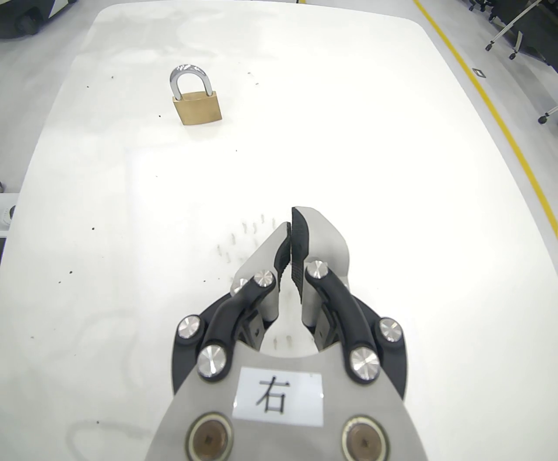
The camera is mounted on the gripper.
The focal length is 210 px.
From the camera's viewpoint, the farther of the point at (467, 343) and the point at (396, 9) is the point at (396, 9).
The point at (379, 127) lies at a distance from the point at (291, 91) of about 0.123 m.
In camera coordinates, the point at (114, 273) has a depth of 0.170 m.
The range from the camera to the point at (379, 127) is 0.266 m.
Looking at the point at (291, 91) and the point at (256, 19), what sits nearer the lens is the point at (291, 91).
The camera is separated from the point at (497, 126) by 1.468 m.
